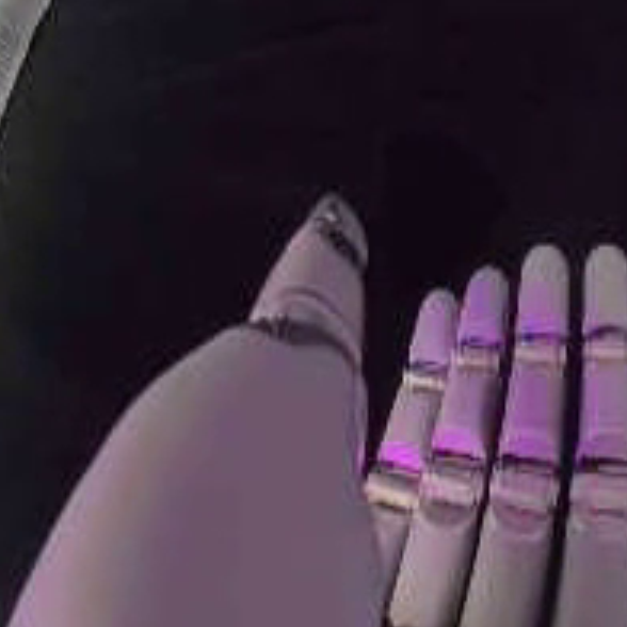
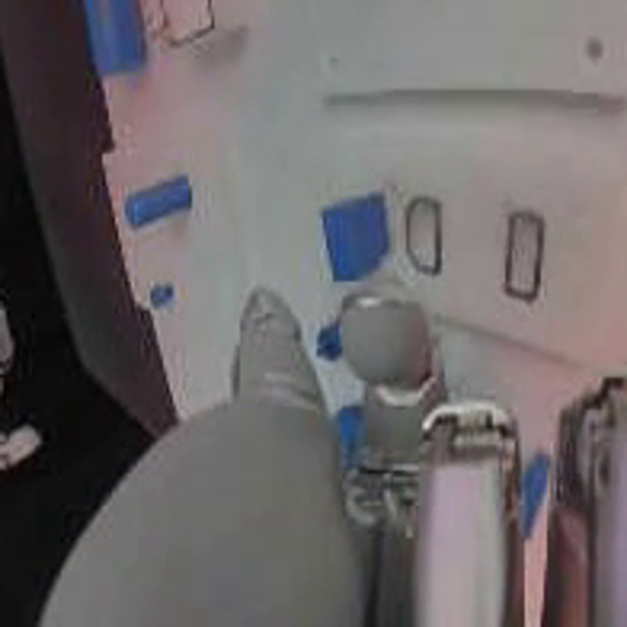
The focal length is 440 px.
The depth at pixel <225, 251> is 230 mm.
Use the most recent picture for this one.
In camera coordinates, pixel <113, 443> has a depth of 967 mm.
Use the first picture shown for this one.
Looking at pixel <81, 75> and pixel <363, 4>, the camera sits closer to pixel <363, 4>.
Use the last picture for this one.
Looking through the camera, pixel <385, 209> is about 160 mm away.
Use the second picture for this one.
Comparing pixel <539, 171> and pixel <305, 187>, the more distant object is pixel <305, 187>.
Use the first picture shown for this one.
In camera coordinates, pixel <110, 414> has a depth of 630 mm.
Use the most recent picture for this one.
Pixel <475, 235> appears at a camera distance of 139 mm.
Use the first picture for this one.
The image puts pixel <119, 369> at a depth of 643 mm.
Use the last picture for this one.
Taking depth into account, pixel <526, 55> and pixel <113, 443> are 1063 mm apart.
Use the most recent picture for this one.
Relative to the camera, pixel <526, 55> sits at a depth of 110 mm.
